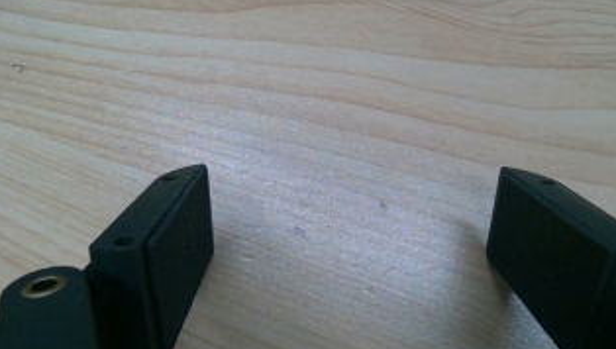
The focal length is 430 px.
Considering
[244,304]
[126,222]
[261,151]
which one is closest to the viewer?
[126,222]

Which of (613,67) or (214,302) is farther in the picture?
(613,67)

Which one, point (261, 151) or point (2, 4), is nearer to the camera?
point (261, 151)

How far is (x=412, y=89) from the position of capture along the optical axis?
0.424ft

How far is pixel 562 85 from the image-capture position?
130 mm

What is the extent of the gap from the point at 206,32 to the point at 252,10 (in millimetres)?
17

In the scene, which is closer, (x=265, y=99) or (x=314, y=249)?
(x=314, y=249)

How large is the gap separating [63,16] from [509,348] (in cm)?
16.7

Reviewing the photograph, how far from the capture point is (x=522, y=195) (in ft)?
0.264

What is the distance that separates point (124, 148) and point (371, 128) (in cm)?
7.0

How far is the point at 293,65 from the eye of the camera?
13.4 centimetres

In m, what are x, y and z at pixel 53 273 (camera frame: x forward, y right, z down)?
(0.064, -0.038, 0.015)

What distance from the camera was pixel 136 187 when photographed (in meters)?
0.114

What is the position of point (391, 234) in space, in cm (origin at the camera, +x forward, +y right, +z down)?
(10.7, 2.1, 1.5)

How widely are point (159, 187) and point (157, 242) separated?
0.063 ft

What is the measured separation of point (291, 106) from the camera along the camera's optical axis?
0.126 metres

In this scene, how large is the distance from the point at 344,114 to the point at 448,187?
3.6 cm

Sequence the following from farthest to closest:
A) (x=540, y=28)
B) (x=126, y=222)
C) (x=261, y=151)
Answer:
(x=540, y=28), (x=261, y=151), (x=126, y=222)

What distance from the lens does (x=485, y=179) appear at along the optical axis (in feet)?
0.375

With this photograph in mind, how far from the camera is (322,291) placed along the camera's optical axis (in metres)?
0.100

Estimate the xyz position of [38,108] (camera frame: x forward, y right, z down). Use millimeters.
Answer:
(127, -80, -19)

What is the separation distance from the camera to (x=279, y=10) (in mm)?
146

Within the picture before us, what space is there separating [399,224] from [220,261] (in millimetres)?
46
